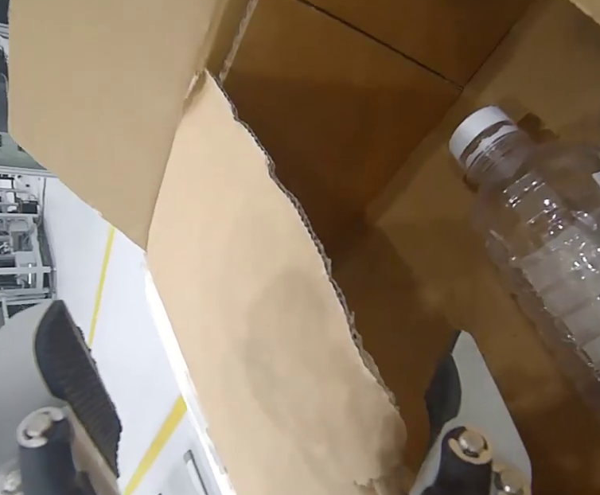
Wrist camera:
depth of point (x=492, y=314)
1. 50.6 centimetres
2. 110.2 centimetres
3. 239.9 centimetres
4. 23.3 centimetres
4
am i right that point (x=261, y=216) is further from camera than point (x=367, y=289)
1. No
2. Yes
1
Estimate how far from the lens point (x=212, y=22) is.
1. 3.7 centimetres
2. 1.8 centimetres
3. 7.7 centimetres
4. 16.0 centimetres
4
